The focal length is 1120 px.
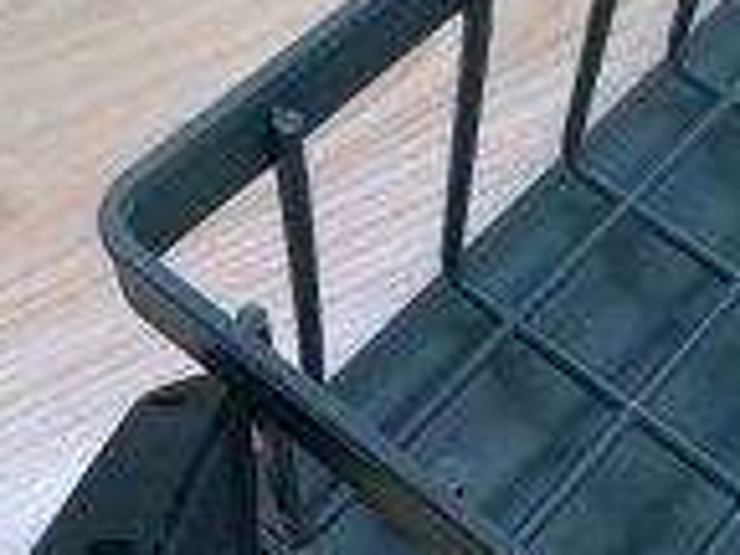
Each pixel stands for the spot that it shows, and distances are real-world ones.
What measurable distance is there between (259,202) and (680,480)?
98 mm

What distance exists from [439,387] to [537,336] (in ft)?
0.059

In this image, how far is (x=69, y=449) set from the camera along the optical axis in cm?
19.3

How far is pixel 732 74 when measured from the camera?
0.746 ft

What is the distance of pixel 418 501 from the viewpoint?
0.084 metres

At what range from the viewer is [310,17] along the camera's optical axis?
0.816 feet

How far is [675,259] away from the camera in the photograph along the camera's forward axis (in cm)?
20.0

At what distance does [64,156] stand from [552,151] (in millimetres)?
98

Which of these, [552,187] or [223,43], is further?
[223,43]

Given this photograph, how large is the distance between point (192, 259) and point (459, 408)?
6.4 cm

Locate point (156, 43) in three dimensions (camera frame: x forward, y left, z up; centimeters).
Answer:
(24.4, 4.5, 4.9)

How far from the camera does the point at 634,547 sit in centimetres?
16.8

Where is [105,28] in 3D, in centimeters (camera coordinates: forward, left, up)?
(24.6, 5.6, 5.2)

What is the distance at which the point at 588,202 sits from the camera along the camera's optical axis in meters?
0.208

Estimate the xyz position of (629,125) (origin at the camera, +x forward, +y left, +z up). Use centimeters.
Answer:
(22.0, -5.1, 2.9)

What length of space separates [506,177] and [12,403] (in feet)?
0.341

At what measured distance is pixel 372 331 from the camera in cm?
20.7

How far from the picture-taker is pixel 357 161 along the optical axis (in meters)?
0.228

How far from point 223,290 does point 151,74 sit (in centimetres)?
5.5
